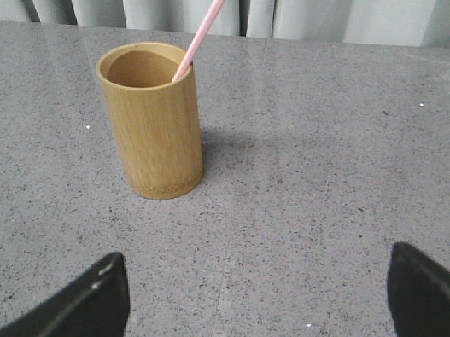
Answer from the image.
**Question:** Does the holder at pixel <153, 123> fit in 35 millimeters of space side to side?
Options: Yes | No
**Answer:** No

**Question:** I need the actual distance from the chopstick at pixel <208, 20> to the holder at pixel <153, 123>, not the on-screen one.
Options: 94 millimeters | 263 millimeters | 157 millimeters
**Answer:** 94 millimeters

**Question:** Measure the holder at pixel <153, 123> for me, longest side.
Options: 99 millimeters | 148 millimeters
**Answer:** 148 millimeters

**Question:** What's the distance from my viewpoint to the holder at pixel <153, 123>?
Options: 350 millimeters | 165 millimeters
**Answer:** 350 millimeters

